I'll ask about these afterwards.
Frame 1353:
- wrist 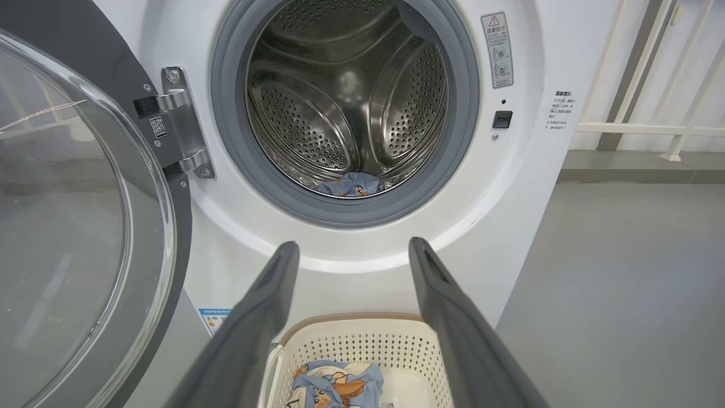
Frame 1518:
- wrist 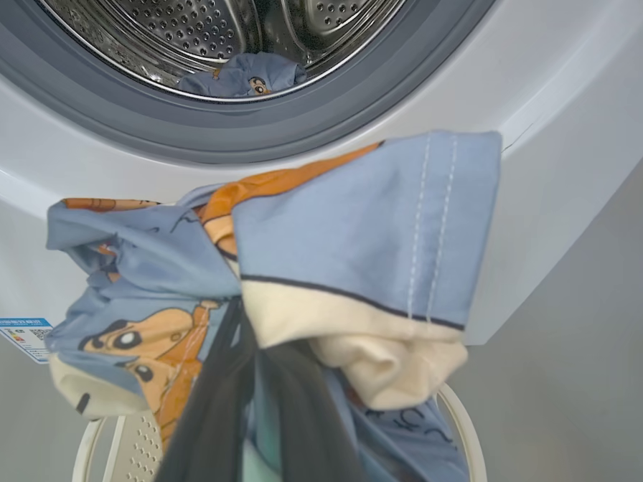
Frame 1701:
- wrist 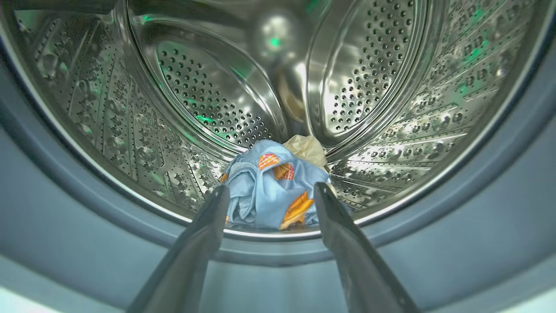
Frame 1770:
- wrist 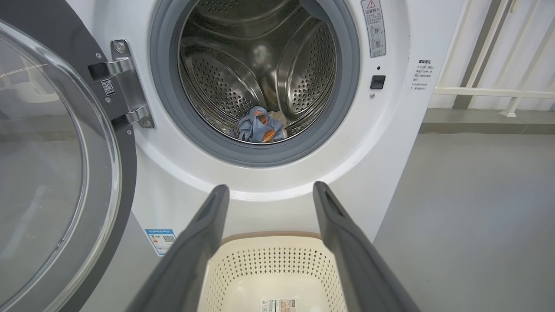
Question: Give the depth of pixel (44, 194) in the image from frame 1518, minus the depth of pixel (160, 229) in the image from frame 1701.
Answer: 6.1 centimeters.

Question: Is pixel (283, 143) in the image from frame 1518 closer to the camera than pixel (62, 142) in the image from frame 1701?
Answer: No.

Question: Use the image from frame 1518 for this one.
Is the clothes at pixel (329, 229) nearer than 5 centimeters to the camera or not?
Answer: No.

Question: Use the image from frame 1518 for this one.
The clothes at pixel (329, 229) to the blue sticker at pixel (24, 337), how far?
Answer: 42.9 centimeters.

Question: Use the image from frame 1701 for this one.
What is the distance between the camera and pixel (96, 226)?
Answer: 12.8 centimeters.

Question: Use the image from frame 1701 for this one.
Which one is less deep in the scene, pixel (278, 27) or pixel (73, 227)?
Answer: Pixel (73, 227).

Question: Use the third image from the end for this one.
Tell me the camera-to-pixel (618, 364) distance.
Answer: 46.9 centimeters.

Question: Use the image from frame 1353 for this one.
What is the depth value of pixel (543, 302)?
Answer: 63.4 centimeters.

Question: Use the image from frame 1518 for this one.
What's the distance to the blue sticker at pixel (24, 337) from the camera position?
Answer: 33.8 centimeters.

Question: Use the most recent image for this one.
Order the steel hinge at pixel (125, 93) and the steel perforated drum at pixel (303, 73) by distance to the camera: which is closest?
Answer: The steel hinge.

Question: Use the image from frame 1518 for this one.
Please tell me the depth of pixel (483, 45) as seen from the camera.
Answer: 20.4 centimeters.

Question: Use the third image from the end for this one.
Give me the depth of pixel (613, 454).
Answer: 39.4 centimeters.

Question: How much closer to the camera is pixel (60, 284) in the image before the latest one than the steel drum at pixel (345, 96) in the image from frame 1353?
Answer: 54.8 centimeters.

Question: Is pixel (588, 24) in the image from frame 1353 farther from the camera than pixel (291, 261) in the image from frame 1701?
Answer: Yes.

